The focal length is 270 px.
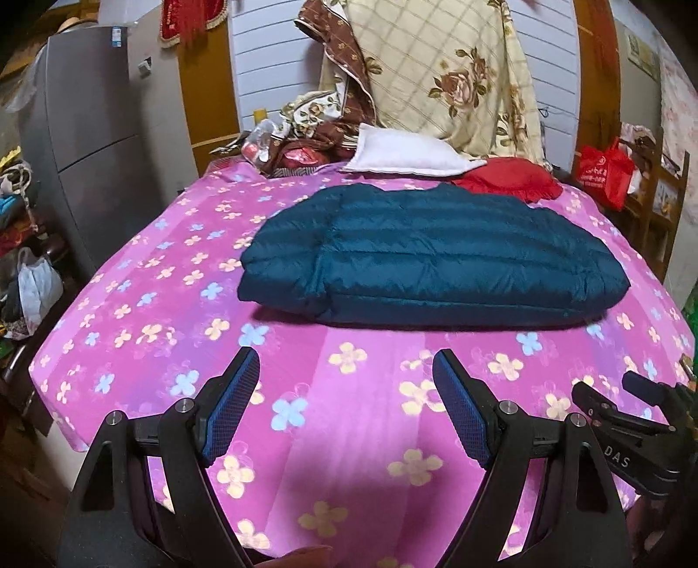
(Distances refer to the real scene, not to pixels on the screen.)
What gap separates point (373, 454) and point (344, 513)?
0.201 feet

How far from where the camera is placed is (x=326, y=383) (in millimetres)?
264

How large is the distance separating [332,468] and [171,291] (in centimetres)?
38.5

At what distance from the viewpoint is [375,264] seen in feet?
0.950

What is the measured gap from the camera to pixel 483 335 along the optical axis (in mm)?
295

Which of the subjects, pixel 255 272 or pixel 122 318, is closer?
pixel 255 272

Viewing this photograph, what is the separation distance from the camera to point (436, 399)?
24.1cm

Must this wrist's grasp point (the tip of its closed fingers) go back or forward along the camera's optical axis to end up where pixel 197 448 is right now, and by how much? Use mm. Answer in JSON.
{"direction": "back", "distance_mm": 71}

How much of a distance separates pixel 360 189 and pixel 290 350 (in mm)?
298

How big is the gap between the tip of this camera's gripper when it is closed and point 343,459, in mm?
137

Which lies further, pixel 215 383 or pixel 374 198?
pixel 374 198

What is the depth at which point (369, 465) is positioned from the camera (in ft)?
0.640

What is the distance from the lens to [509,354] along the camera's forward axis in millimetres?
269

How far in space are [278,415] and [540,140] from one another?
4.028 ft

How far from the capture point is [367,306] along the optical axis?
292 mm

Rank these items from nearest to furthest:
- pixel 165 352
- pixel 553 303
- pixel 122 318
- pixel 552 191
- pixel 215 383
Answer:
pixel 215 383, pixel 553 303, pixel 165 352, pixel 122 318, pixel 552 191

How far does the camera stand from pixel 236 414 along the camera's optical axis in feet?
0.277

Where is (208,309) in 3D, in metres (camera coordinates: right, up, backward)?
(-0.200, -0.035, -0.357)

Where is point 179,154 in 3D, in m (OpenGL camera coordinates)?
(-1.005, 0.797, -1.259)

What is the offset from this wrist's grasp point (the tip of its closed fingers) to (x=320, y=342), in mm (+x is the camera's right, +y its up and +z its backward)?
(-29, -31, -176)

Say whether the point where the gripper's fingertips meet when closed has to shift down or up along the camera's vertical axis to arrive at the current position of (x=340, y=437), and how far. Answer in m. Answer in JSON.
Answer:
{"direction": "down", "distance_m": 0.103}

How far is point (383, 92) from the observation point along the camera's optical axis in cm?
87.5

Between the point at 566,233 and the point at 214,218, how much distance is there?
75.3 centimetres

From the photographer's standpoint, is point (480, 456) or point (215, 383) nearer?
point (480, 456)

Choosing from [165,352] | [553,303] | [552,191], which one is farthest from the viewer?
[552,191]

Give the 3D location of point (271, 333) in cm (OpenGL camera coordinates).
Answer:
(-9.2, -5.9, -32.0)

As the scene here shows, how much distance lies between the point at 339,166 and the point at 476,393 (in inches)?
36.40
